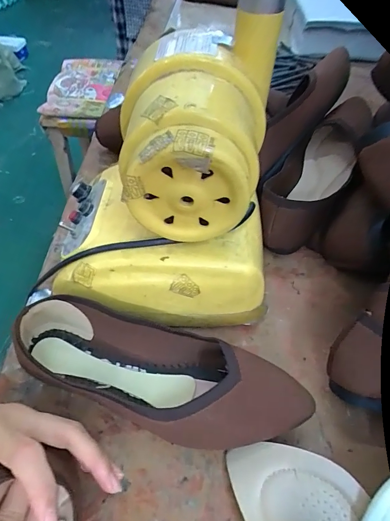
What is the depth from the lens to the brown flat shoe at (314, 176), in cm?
43.4
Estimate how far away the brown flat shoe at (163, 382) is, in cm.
29.1
